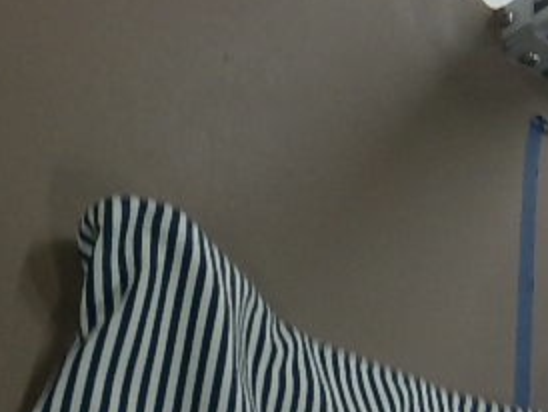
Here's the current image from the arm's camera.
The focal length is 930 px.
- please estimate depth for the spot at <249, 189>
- ~392 millimeters
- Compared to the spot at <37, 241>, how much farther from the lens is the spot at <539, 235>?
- ~156 millimeters
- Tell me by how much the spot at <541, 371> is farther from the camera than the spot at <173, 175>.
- ~80 millimeters
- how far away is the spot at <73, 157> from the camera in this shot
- ~350 millimeters
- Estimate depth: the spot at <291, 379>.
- ~361 millimeters
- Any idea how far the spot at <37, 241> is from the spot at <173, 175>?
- ~66 millimeters
